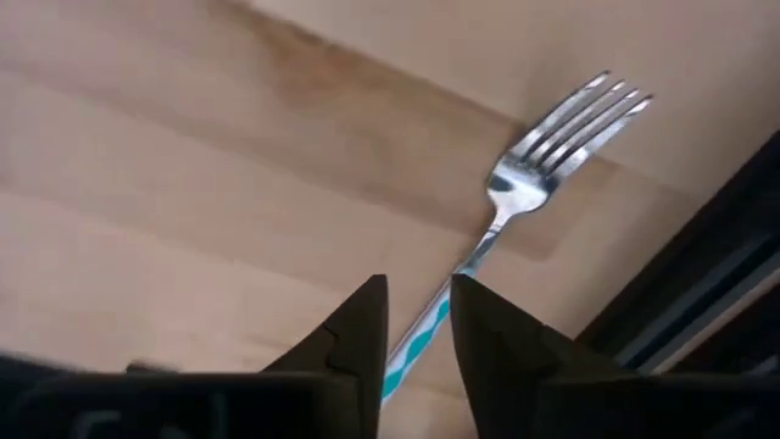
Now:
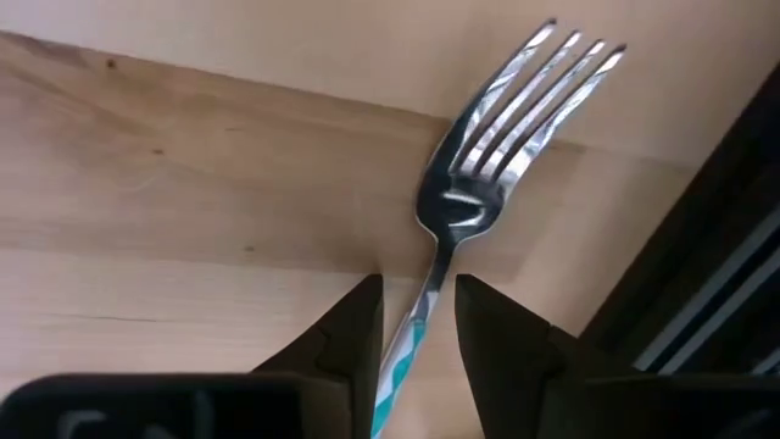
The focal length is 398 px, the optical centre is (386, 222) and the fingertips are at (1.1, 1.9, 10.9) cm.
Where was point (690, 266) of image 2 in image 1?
[686, 278]
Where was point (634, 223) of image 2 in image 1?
[648, 235]
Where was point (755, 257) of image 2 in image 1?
[734, 274]
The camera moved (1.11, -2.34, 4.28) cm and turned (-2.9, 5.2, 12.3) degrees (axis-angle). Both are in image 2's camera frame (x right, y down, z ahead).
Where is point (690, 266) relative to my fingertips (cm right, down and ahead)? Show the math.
Same point in image 1: (686, 278)
Lens distortion: small
Without the rotation = (686, 278) rotated by (2.9, -5.2, -12.3) degrees = (635, 198)
Shift in y = 198 - 266 = -68 px
Pixels from centre = 198 - 222 = -24 px
Depth = (focal length · move down - pixels from centre · move ahead) / shift = (398 · (-2.34) - (-24) · 4.28) / (-68) = (-931.32 - (-102.72)) / (-68) = -828.6 / (-68) = 12.2 cm
Right of the camera = (x - centre x) · depth / focal length = (690 - 386) · 12.2 / 398 = 9.3 cm
Down from the camera = (y - centre y) · depth / focal length = (266 - 222) · 12.2 / 398 = 1.3 cm
From the fingertips = (right, down, depth) - fingertips = (9.3, 1.3, 12.2) - (1.1, 1.9, 10.9) = (8.2, -0.6, 1.3) cm
Between the fingers? no
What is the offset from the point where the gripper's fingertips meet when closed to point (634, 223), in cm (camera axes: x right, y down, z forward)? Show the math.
Same point in image 1: (648, 235)
Lens distortion: small
Without the rotation = (648, 235) rotated by (2.9, -5.2, -12.3) degrees = (595, 165)
Shift in y = 165 - 223 = -58 px
Pixels from centre = 165 - 222 = -57 px
Depth = (focal length · move down - pixels from centre · move ahead) / shift = (398 · (-2.34) - (-57) · 4.28) / (-58) = (-931.32 - (-243.96)) / (-58) = -687.36 / (-58) = 11.9 cm
Right of the camera = (x - centre x) · depth / focal length = (634 - 386) · 11.9 / 398 = 7.4 cm
Down from the camera = (y - centre y) · depth / focal length = (223 - 222) · 11.9 / 398 = 0.0 cm
From the fingertips = (right, down, depth) - fingertips = (7.4, 0.0, 11.9) - (1.1, 1.9, 10.9) = (6.3, -1.9, 1.0) cm
Between the fingers? no
